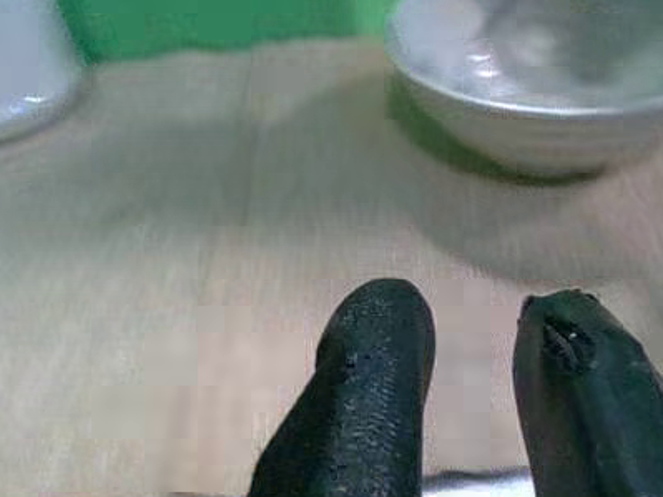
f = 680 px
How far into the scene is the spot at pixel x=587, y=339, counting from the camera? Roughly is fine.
7 cm
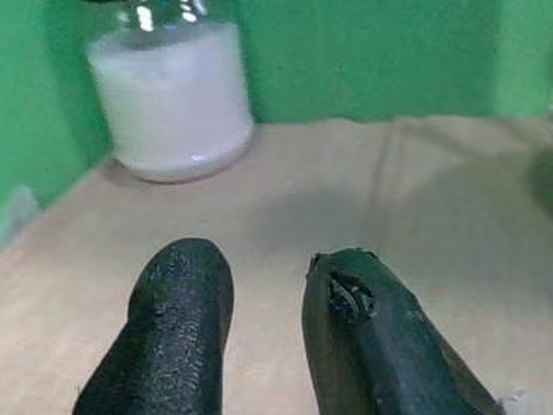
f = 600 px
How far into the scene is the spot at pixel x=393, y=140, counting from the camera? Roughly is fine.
42 cm
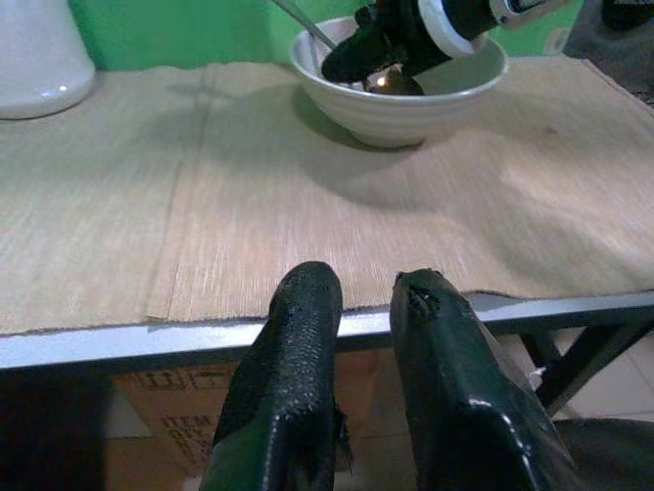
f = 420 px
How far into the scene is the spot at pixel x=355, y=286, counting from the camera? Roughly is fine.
23 cm
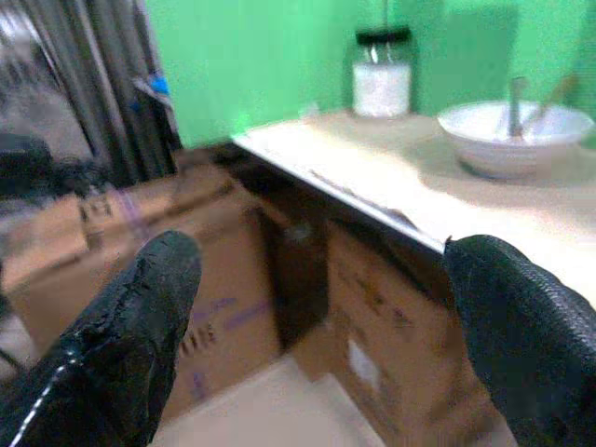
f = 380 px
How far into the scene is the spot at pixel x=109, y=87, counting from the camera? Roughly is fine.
127 cm
